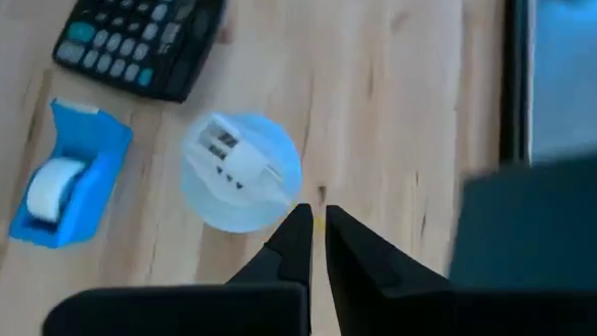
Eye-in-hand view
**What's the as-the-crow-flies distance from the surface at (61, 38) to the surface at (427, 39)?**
38.4 centimetres.

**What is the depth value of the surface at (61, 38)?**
30.9 centimetres.

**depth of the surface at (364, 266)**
6.6 centimetres.

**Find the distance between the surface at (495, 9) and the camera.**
40.2 centimetres.

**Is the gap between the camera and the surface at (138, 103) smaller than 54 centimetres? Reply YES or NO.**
YES.

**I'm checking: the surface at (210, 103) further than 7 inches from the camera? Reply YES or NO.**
YES.

